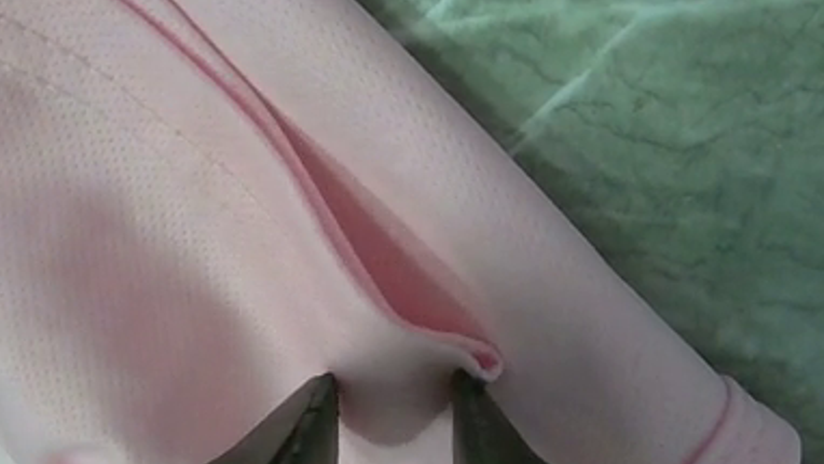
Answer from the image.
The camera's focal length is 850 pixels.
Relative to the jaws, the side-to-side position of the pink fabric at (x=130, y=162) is 4 centimeters left.
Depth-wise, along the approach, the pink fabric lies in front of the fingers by 2 centimeters.
